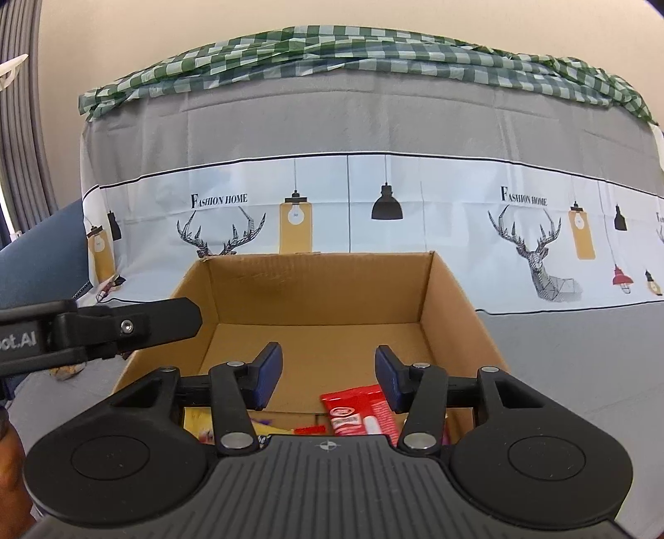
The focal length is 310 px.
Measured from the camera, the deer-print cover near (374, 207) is 54.8 centimeters away.
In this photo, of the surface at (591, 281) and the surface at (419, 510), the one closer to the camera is the surface at (419, 510).
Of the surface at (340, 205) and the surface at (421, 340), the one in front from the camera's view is the surface at (421, 340).
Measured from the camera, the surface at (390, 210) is 54.5 centimeters away.
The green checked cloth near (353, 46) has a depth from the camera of 47.2 centimeters.
